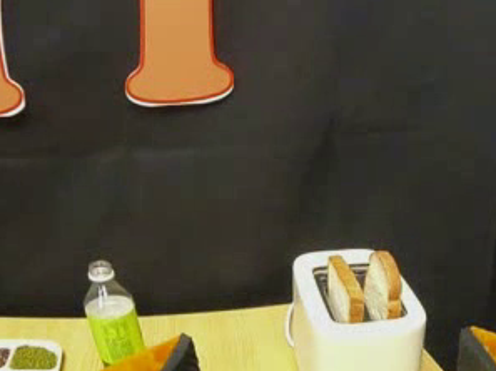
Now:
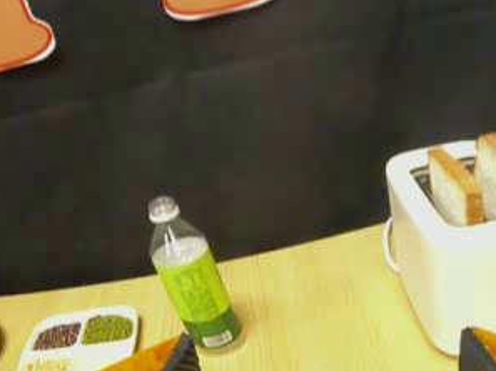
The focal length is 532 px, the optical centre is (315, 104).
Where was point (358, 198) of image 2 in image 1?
[267, 281]
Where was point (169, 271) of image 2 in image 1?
[98, 321]
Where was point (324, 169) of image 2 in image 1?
[241, 253]
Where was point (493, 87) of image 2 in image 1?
[403, 201]
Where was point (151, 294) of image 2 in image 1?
[75, 335]
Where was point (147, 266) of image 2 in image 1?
[77, 311]
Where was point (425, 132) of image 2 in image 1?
[336, 233]
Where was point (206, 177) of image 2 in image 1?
[137, 244]
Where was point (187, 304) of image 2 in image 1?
[109, 349]
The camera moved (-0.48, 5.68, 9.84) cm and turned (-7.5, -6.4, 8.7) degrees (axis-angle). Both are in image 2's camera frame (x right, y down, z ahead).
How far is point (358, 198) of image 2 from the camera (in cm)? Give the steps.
Same point in image 1: (267, 281)
Lens distortion: too large to triangulate
Depth ≈ 78.5 cm
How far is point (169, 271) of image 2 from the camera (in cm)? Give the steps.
Same point in image 1: (98, 321)
Lens distortion: too large to triangulate
Depth ≈ 48.2 cm
